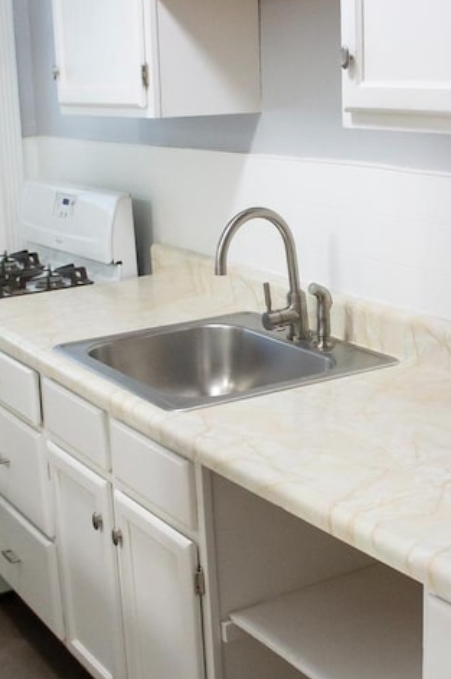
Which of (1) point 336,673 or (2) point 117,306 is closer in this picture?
(1) point 336,673

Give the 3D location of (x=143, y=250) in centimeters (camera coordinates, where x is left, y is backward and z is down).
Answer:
(26, -360, -28)

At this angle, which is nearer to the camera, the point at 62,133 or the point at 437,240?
the point at 437,240

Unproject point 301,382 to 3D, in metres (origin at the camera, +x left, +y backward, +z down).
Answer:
(-0.15, -2.27, 0.09)

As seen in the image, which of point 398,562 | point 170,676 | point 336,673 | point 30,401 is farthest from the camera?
point 30,401

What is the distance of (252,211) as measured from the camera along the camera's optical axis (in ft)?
8.14

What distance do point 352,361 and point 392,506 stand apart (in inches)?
32.4

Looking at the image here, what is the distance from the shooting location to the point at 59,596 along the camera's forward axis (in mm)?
2773

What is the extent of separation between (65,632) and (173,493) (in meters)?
0.85

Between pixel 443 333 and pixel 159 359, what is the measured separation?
762mm

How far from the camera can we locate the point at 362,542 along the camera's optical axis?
1573 millimetres

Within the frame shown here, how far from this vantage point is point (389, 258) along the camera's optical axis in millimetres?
2494

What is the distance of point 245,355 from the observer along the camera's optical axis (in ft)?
9.03

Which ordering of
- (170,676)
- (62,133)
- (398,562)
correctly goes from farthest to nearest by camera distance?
(62,133), (170,676), (398,562)

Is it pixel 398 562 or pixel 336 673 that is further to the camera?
pixel 336 673

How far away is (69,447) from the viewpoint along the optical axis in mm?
2553

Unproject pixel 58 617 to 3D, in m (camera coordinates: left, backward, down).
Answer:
(0.41, -2.80, 0.68)

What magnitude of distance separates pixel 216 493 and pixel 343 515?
1.51 ft

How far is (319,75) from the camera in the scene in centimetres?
265

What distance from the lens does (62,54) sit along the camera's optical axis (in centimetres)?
315

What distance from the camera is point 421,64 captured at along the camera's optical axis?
5.96ft

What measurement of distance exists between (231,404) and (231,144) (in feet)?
3.68

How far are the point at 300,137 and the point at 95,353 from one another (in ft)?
2.39
